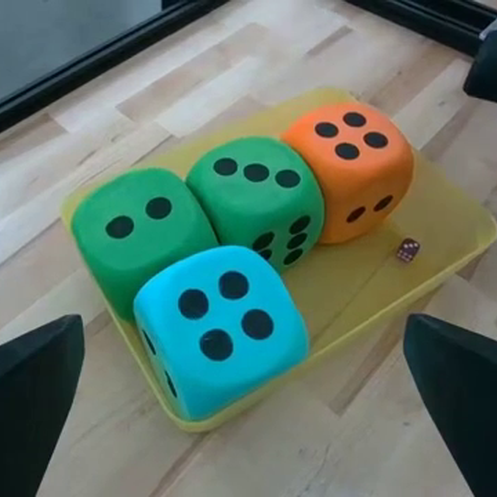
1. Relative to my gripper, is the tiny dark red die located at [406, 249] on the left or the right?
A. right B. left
A
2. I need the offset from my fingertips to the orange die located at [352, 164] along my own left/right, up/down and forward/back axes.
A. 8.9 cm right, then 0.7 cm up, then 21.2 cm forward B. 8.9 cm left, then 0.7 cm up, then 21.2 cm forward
A
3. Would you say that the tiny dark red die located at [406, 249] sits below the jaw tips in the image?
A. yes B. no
B
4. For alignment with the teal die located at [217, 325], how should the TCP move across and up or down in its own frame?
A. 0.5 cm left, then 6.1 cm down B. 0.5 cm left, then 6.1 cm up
A
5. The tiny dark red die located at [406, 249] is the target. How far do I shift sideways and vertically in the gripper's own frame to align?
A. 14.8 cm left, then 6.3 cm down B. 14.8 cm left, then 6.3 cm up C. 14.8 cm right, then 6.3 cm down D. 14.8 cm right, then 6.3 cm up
C
